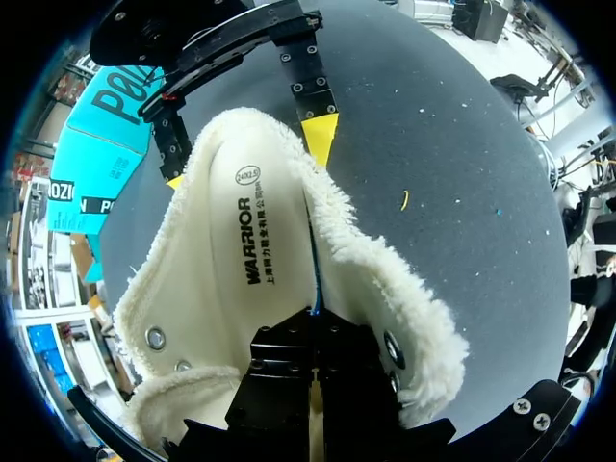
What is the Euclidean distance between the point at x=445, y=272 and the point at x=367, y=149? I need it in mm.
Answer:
93
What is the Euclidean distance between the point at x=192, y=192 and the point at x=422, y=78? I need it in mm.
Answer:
188
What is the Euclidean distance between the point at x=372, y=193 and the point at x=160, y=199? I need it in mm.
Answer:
215
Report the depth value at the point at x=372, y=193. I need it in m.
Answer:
0.120
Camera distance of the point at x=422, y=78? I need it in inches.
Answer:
4.4
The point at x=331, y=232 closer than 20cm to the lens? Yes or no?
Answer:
yes
